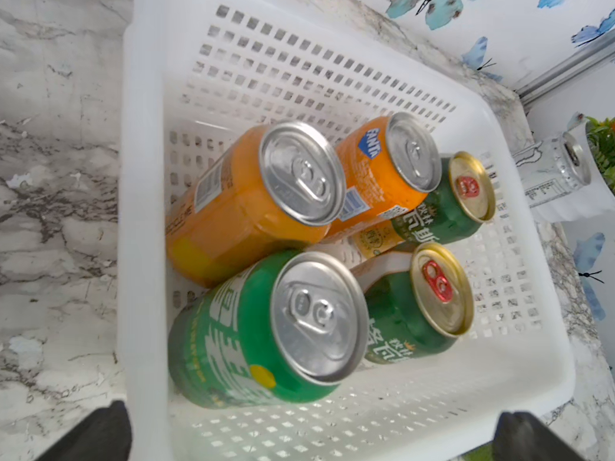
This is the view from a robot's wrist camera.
tcp to the orange can at pixel <389, 154> along the approach axis, how far
Tell me briefly.
Estimated 17.1 cm.

In the direction the gripper is pointing, how far off is the silver can at pixel <554, 171>? Tell me briefly.
28.5 cm in the pointing direction.

After a 10 cm push forward along its pointing axis, is the end effector still shy of the white basket at pixel <236, 58>?
yes

Is the white basket at pixel <236, 58> left or right of the robot hand? Tell me briefly.
Left.

how far up or down should you move the gripper, in its own frame, to line up on the orange can at pixel <389, 154>? Tell me briefly.
Looks like 0.2 cm up.

whats the distance gripper tips -> the Sprite can at pixel <267, 340>
Tell me briefly.
Estimated at 6.4 cm.

Is the silver can at pixel <554, 171> leftward or rightward of the gripper? Tell me briefly.
I'd say right.

